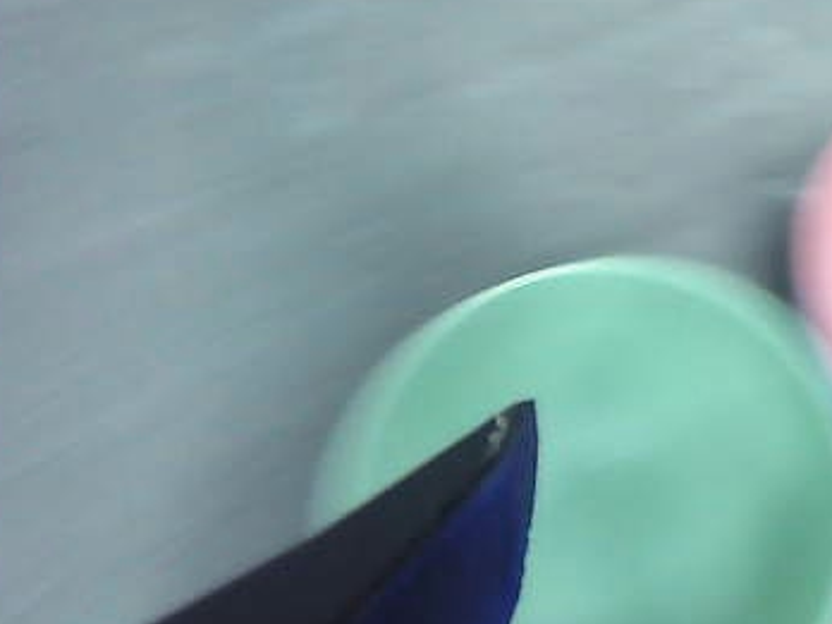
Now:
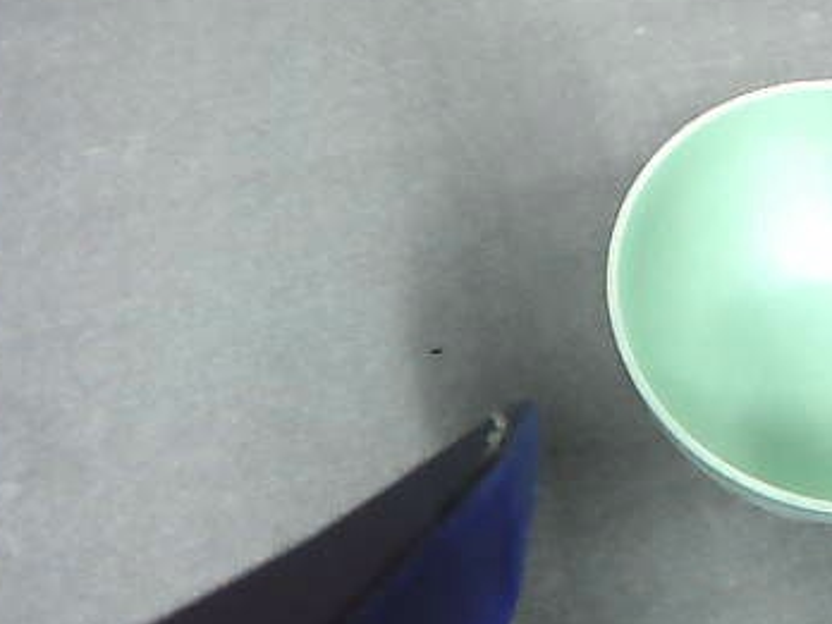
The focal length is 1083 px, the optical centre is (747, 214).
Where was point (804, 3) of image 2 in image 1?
[537, 160]
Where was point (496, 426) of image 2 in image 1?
on the gripper
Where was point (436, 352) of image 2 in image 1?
out of view
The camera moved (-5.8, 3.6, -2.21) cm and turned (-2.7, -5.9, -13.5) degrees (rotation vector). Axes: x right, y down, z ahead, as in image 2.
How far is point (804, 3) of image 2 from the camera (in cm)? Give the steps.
In image 1: (537, 160)
Lens distortion: small
Corrected for the turn = (537, 160) rotated by (2.7, 5.9, 13.5) degrees = (673, 76)
Disparity in x = 673 − 804 = -131 px
Pixels from centre = 673 − 747 = -74 px
Depth = (focal length × move right − pixels from centre × move ahead) ÷ disparity = (1083 × (-5.8) − (-74) × (-2.21)) ÷ (-131) = (-6281.4 − 163.54) ÷ (-131) = -6444.94 ÷ (-131) = 49.2 cm
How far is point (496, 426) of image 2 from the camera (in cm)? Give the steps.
In image 1: it moves with the camera, so can't triangulate
Depth by eye ≈ 12.1 cm
